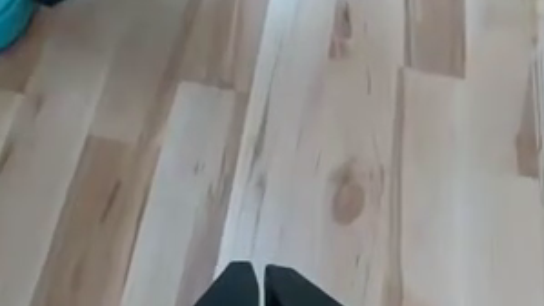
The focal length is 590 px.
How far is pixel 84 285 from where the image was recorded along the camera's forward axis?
0.297 m

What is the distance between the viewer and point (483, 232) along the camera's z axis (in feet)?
1.130

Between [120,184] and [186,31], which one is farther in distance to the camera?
[186,31]

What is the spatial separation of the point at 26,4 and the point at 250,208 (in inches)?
7.37

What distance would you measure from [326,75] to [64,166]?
0.172m

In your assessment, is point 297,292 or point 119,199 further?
point 119,199

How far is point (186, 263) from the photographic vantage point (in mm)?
310

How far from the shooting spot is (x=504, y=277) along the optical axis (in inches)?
13.09

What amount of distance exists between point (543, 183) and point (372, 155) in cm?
10.3

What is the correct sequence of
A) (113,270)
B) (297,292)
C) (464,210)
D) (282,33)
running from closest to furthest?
(297,292), (113,270), (464,210), (282,33)

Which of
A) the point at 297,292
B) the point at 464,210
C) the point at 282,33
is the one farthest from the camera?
the point at 282,33

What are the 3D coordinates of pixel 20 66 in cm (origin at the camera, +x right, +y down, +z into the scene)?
(-15.6, -5.4, 35.5)

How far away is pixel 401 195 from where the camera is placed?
34.9 cm

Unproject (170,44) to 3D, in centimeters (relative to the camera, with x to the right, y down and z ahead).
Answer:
(-6.6, -6.9, 37.9)

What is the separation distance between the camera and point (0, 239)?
301 mm

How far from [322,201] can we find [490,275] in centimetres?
10.0

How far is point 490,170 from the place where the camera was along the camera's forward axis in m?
0.365

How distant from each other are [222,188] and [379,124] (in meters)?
0.106

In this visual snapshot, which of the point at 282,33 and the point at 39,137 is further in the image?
the point at 282,33

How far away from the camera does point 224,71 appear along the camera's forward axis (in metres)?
0.374

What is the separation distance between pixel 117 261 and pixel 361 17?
23.2 cm

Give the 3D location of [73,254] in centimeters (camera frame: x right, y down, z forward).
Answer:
(-10.6, 5.4, 30.4)

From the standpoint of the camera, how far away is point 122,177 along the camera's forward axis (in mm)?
330
